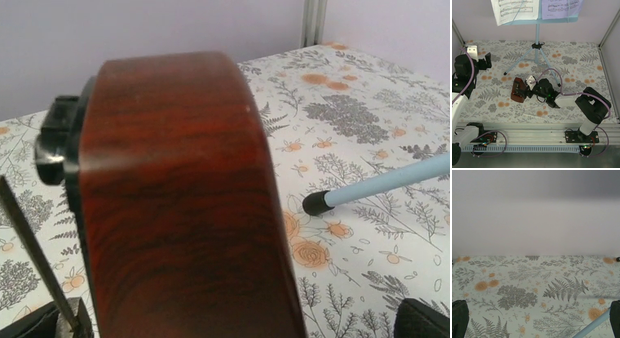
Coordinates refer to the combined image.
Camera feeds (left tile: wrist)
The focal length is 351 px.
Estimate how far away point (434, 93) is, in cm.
49.3
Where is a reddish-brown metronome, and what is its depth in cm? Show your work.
Pixel: (176, 212)
Edge pixels: (82, 253), (281, 212)
Size in pixels = sqrt((281 - 82)**2 + (253 - 212)**2) = 203 px
Actual size ~ 2.8 cm
Depth = focal length * actual size / size in pixels = 351 * 2.8 / 203 = 4.8 cm
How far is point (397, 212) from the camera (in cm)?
31.4
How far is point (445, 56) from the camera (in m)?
0.50
